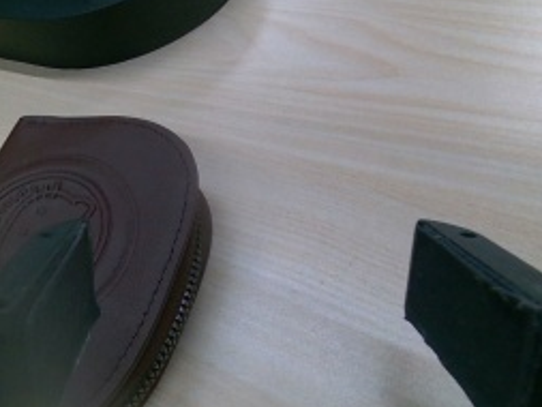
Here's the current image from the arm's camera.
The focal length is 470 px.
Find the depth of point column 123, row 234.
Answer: Relative to the camera, point column 123, row 234 sits at a depth of 13.5 centimeters.
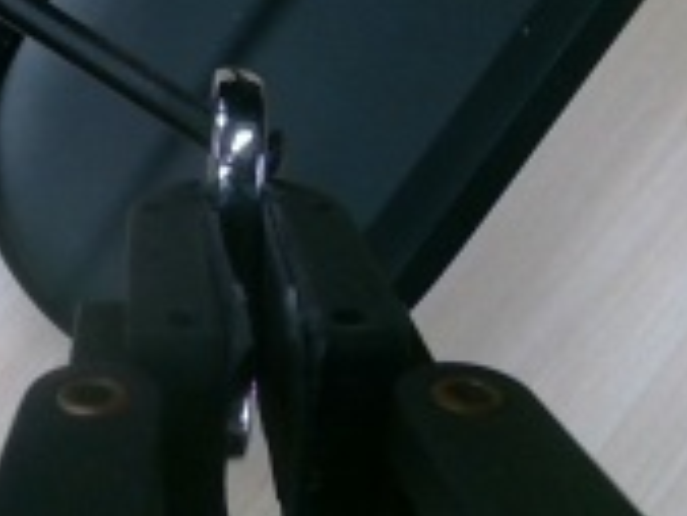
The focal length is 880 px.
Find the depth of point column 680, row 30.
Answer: Relative to the camera, point column 680, row 30 sits at a depth of 32.5 centimeters.
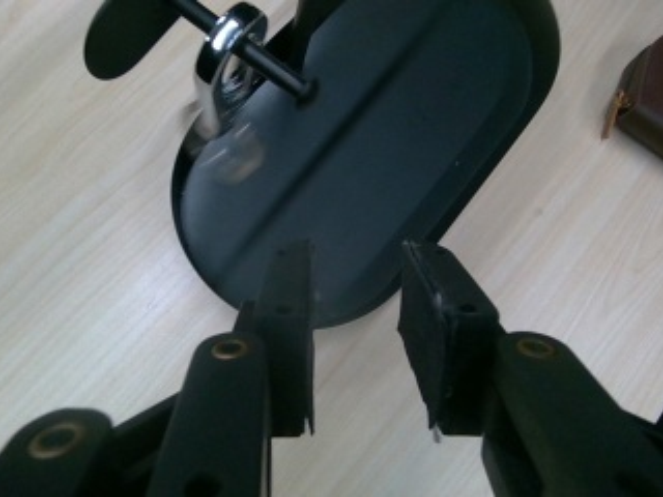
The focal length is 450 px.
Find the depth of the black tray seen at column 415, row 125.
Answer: Relative to the camera, the black tray seen at column 415, row 125 sits at a depth of 30.4 centimeters.
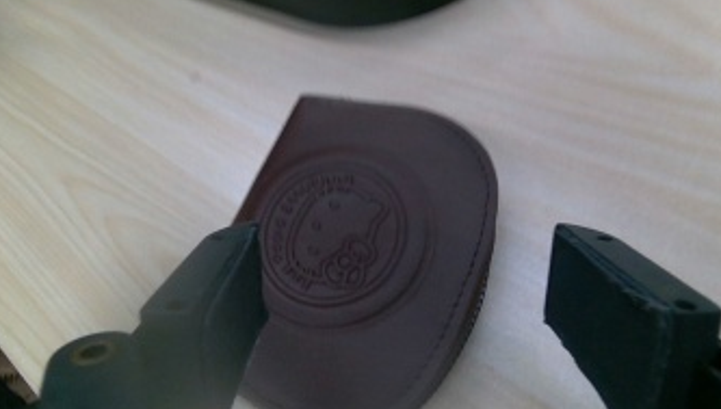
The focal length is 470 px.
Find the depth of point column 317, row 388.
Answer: Relative to the camera, point column 317, row 388 sits at a depth of 13.1 centimeters.
